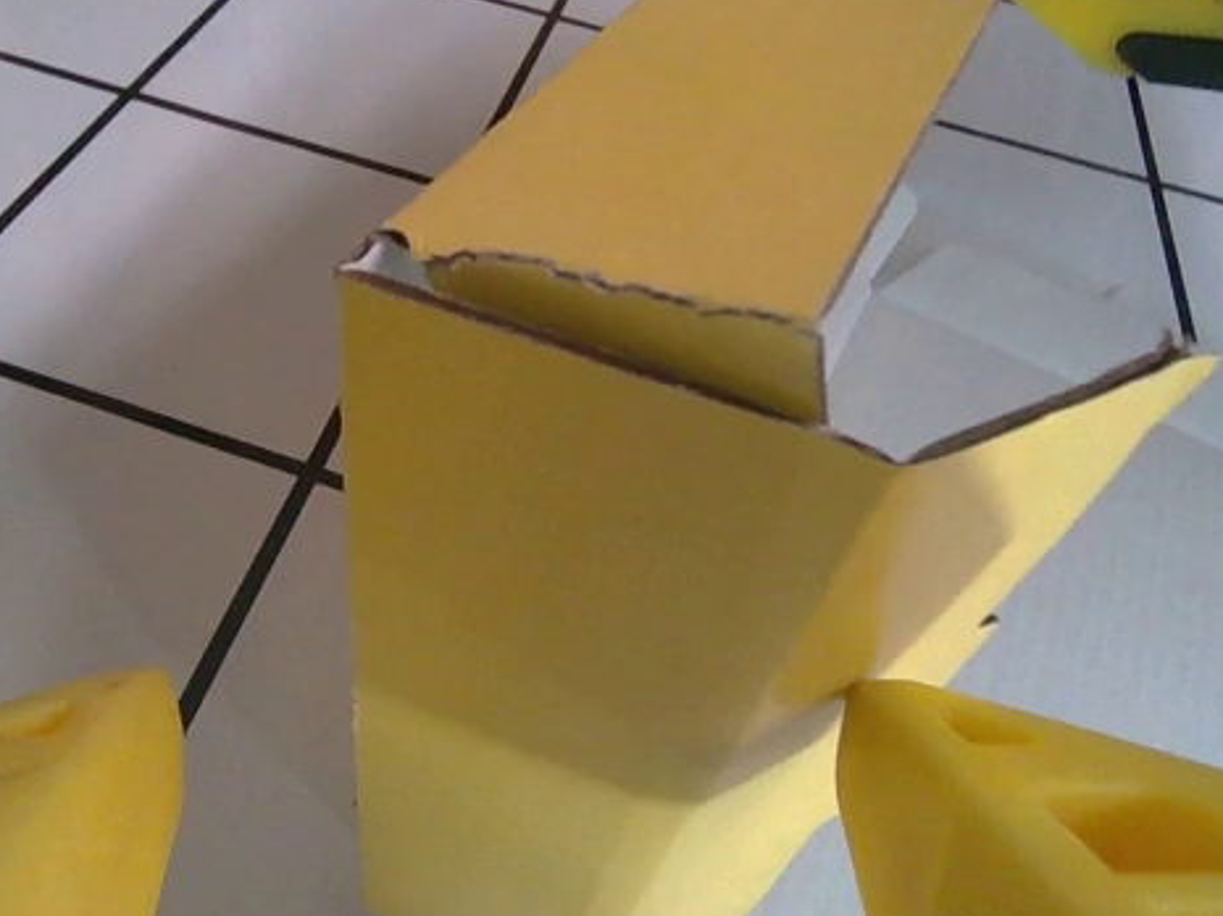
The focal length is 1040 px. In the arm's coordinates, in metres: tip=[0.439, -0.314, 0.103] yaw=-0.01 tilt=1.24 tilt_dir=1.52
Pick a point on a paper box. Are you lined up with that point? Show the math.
Paper box: at (629, 559)
Going straight down, the gripper lands at: (508, 727)
Gap right in the picture ≈ 0.005 m
Gap up in the picture ≈ -0.002 m
Picture right, in the arm's axes = (cos(yaw), sin(yaw)) = (cos(-0.01), sin(-0.01)) = (1.000, -0.010)
Picture up, in the arm's axes = (-sin(yaw), cos(yaw)) = (0.010, 1.000)
Move = gap right × picture right + gap up × picture up = 0.005 × (1.000, -0.010) + (-0.002) × (0.010, 1.000) = (0.005, -0.002) m
Goal = tip + move = (0.439, -0.314) + (0.005, -0.002) = (0.444, -0.316) m
Length of the move = √(0.005² + (-0.002)²) = 0.005 m
Lined up (within 0.02 m)? 0.005 < 0.02, so yes
